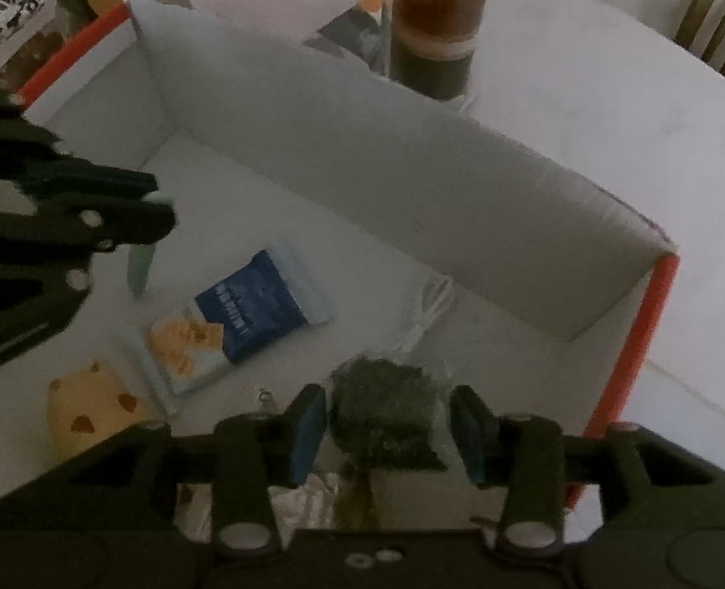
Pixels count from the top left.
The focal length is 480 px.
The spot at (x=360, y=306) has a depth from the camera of 23.3 cm.
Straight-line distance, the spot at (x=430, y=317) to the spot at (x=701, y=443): 16.4 cm.
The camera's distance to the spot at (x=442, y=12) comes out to 21.0 cm.
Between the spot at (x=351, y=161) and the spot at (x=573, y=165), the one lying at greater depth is the spot at (x=573, y=165).
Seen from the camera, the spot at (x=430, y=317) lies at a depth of 22.7 cm.
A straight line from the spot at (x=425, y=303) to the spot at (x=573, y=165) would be 13.0 cm long.
